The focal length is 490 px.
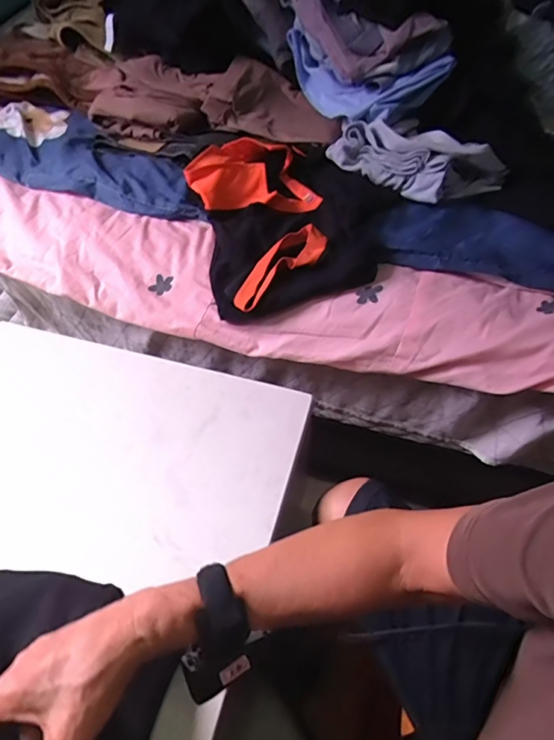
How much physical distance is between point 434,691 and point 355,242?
52.8cm

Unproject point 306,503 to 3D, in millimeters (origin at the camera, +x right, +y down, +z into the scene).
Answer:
(62, 281, 1028)

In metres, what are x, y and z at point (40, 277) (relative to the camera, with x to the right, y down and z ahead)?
(-0.331, -0.129, 0.683)

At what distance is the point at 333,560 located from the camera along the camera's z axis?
0.359 metres

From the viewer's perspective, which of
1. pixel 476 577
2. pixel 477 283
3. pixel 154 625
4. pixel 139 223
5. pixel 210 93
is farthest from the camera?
pixel 210 93

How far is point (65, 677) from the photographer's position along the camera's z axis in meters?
0.315

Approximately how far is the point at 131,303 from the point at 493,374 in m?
0.474

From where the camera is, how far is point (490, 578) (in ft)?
0.952

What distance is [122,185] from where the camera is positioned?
734 mm

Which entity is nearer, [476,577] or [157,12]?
[476,577]

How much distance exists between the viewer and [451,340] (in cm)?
58.8

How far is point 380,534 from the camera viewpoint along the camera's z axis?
0.364 metres

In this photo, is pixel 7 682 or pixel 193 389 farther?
pixel 193 389

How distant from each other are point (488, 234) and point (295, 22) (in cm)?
48.1

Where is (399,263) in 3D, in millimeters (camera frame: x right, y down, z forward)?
(161, -139, 639)

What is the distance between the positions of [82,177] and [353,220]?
1.366 feet

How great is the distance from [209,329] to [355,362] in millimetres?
197

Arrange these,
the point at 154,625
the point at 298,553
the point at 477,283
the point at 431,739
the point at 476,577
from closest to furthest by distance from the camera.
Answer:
the point at 476,577 → the point at 154,625 → the point at 298,553 → the point at 431,739 → the point at 477,283

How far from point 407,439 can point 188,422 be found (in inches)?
13.49

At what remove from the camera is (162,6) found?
2.771 feet

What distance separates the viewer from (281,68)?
84.0 centimetres

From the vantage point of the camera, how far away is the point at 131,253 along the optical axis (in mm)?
687
